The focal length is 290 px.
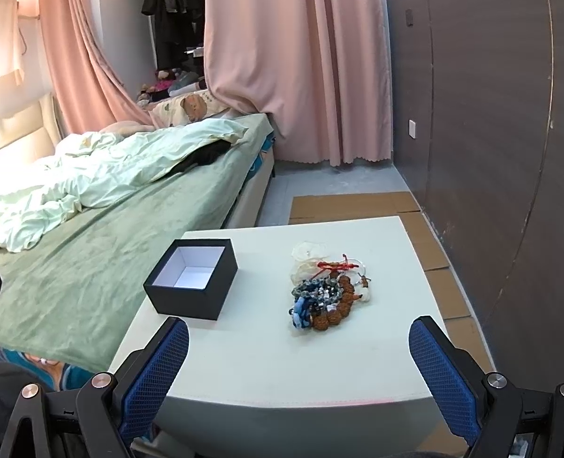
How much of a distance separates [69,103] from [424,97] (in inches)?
101.11

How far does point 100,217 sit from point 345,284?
748 mm

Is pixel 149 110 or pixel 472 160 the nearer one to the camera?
pixel 472 160

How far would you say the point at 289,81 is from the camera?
5.265 ft

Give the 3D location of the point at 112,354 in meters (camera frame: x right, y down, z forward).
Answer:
(-0.252, 0.180, 0.342)

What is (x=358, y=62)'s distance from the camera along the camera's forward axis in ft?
4.931

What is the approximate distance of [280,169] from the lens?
205.1cm

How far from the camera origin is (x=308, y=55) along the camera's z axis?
4.979 ft

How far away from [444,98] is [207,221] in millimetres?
975

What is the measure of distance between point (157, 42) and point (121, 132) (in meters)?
0.978

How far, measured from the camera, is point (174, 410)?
30.1 centimetres

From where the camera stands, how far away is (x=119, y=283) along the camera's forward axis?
0.477 m

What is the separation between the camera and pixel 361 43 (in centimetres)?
143.7

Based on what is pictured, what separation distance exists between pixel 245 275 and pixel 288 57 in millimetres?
1545

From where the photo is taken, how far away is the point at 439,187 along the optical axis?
3.611ft

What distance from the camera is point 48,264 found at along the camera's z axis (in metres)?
0.567

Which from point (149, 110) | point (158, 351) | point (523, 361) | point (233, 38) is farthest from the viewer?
point (149, 110)

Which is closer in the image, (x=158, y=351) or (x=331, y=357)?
(x=158, y=351)

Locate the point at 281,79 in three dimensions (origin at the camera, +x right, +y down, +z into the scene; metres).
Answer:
(-0.012, -0.931, 1.632)

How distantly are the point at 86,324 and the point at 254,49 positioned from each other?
5.468 ft

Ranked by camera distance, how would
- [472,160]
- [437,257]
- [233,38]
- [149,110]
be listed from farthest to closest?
1. [149,110]
2. [233,38]
3. [437,257]
4. [472,160]

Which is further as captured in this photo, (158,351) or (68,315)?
(68,315)

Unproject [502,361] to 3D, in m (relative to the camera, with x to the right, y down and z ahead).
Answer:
(0.605, 0.360, 0.559)
